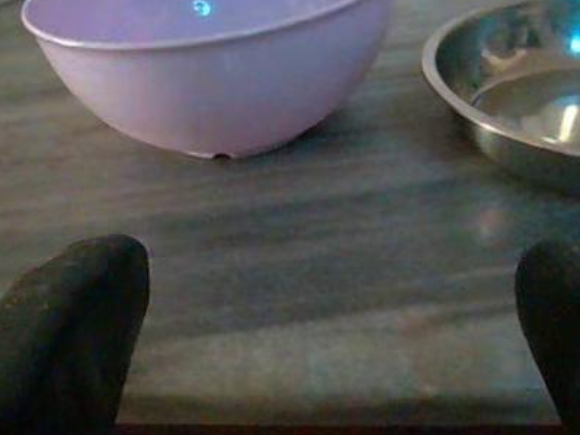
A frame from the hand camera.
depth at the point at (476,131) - 19 centimetres
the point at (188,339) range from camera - 17 centimetres
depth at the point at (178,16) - 28 centimetres
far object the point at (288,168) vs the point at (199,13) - The point at (199,13)
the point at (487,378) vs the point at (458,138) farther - The point at (458,138)
